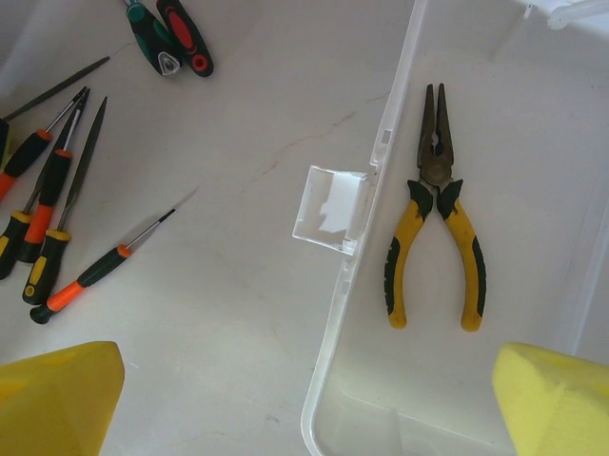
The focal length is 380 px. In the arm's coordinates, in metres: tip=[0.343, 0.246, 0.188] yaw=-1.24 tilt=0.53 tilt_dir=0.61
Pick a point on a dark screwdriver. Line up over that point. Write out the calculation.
Dark screwdriver: at (60, 163)
Where the gripper would land: (338, 299)
Error right in the picture ≈ -0.227 m
Error up in the picture ≈ 0.092 m
Picture right, in the arm's axes = (cos(yaw), sin(yaw)) = (cos(-1.24), sin(-1.24)) = (0.325, -0.946)
Picture up, in the arm's axes = (-sin(yaw), cos(yaw)) = (0.946, 0.325)
Move = error right × picture right + error up × picture up = -0.227 × (0.325, -0.946) + 0.092 × (0.946, 0.325) = (0.013, 0.245) m
Target = tip + move = (0.343, 0.246) + (0.013, 0.245) = (0.356, 0.491) m
Length of the move = √(0.013² + 0.245²) = 0.245 m
Lined up already (within 0.02 m)? 0.245 ≥ 0.02, so no
